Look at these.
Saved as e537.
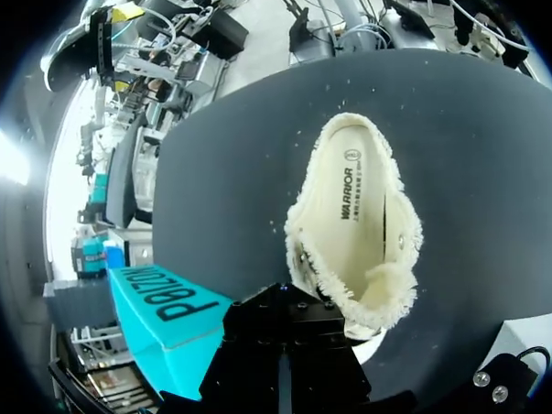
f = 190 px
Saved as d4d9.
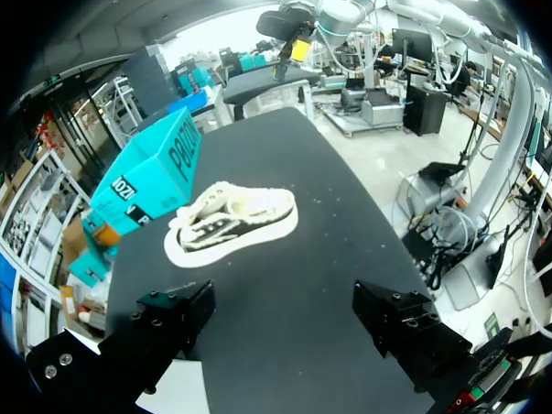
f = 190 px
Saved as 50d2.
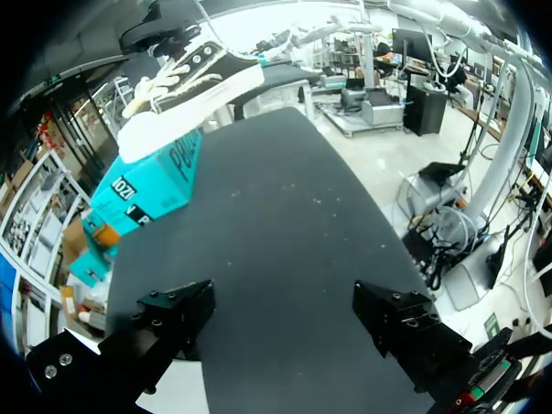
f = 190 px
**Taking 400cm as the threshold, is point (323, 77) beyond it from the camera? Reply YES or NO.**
NO

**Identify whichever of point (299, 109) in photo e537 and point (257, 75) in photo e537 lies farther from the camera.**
Of the pair point (299, 109) in photo e537 and point (257, 75) in photo e537, the one farther out is point (257, 75) in photo e537.

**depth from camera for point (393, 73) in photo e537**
The distance between the camera and point (393, 73) in photo e537 comes out to 17.4cm.

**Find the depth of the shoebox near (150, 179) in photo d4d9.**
The depth of the shoebox near (150, 179) in photo d4d9 is 37.7cm.

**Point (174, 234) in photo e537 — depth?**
Point (174, 234) in photo e537 lies at roughly 41.2cm from the camera.

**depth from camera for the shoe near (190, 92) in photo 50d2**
Along the camera's viewing axis, the shoe near (190, 92) in photo 50d2 is 18.3cm out.

